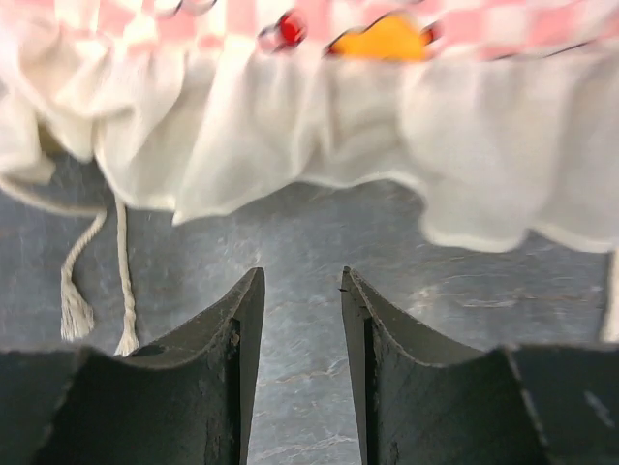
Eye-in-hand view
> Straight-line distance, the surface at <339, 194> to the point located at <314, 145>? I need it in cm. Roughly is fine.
The distance is about 9 centimeters.
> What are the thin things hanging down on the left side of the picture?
They are cream-coloured cords with knotted, frayed ends.
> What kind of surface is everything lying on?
A dark grey, worn-looking surface
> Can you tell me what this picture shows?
A black two-fingered gripper points towards gathered cream fabric with a pink and white checked part, lying on a dark grey surface with cords hanging from it.
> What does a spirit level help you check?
It helps you check whether a surface is perfectly horizontal or vertical.
